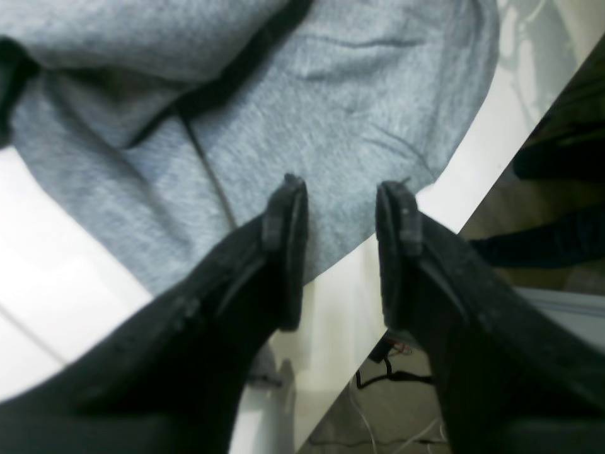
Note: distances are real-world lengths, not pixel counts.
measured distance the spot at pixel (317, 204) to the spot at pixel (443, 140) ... 0.109 m.
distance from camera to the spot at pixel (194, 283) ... 0.073 m.
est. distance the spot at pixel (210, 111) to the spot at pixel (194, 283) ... 0.126 m.
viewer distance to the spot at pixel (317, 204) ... 0.193 m.
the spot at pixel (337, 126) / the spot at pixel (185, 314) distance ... 0.161 m.
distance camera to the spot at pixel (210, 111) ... 0.177 m.
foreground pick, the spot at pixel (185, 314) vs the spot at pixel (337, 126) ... The spot at pixel (185, 314).
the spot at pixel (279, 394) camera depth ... 0.182 m.
